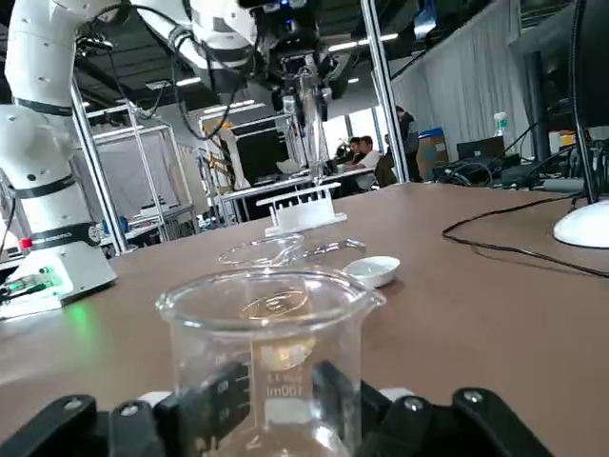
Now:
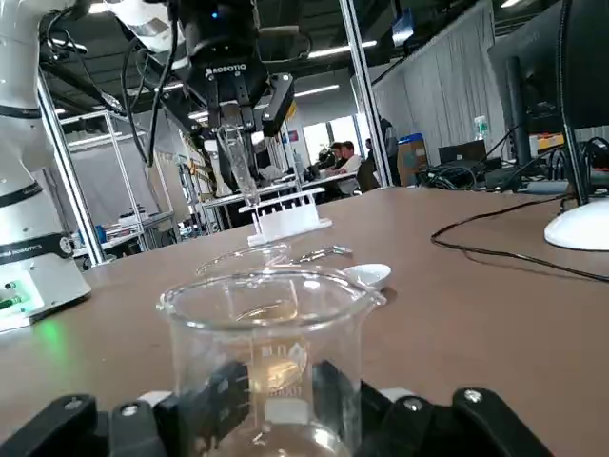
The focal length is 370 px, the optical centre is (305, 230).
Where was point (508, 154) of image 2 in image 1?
[528, 151]
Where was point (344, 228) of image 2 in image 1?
[359, 223]
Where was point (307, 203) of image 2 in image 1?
[323, 197]
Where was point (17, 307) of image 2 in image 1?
[50, 291]
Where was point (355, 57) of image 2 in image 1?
[374, 50]
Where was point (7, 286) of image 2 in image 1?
[41, 270]
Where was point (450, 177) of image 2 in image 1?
[466, 173]
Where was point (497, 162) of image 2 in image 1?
[515, 158]
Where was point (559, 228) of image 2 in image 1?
[567, 225]
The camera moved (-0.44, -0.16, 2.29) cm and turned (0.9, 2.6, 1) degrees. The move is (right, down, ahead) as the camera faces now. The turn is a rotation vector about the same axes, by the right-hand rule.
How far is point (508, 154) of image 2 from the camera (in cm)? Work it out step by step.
Same point in image 1: (528, 151)
Lens distortion: small
Without the rotation = (528, 151) rotated by (-0.9, -2.6, -1) degrees = (504, 155)
Disparity in x = 504 − 508 = -4 px, too small to triangulate
Depth by eye ≈ 113.4 cm
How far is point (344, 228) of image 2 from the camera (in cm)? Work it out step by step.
Same point in image 1: (359, 223)
Lens distortion: small
Without the rotation = (359, 223) rotated by (-0.9, -2.6, -1) degrees = (342, 228)
Disparity in x = 342 − 344 = -2 px, too small to triangulate
Depth by eye ≈ 85.6 cm
